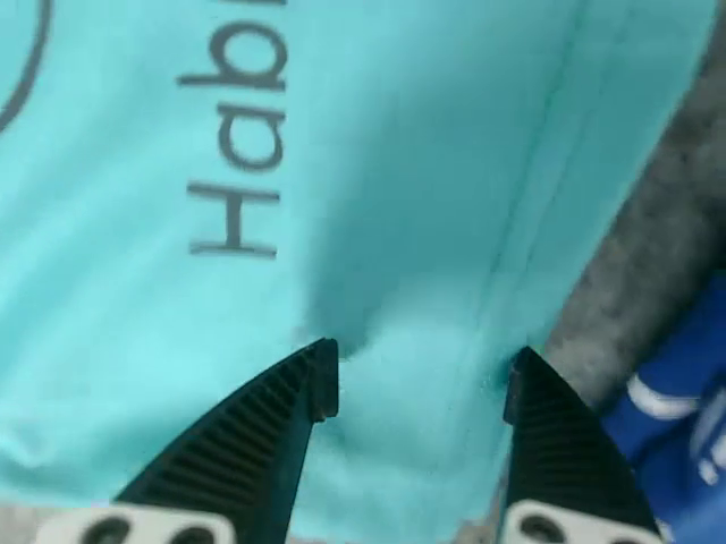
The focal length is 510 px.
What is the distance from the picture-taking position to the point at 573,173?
9.8cm

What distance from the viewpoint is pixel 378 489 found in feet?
0.491

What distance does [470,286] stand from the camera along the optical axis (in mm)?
114

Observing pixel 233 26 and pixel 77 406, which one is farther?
pixel 77 406

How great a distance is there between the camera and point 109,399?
0.138 metres

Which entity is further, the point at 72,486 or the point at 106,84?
the point at 72,486

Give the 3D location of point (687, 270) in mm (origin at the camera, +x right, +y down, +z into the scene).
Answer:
(69, -1, 113)

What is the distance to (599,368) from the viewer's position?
0.425 ft

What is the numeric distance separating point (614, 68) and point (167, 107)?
8.0cm

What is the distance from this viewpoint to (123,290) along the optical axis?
0.119 metres

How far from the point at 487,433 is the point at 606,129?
0.270 feet

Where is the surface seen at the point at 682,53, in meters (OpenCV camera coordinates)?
(0.052, -0.037, 0.087)

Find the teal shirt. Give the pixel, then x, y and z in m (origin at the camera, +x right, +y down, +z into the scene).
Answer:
(397, 170), at (0.005, -0.020, 0.101)

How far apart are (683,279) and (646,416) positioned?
3.2cm

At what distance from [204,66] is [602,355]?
110mm

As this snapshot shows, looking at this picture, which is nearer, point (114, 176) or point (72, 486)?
point (114, 176)

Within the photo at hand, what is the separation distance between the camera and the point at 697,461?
0.110 m

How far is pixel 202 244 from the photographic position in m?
0.112
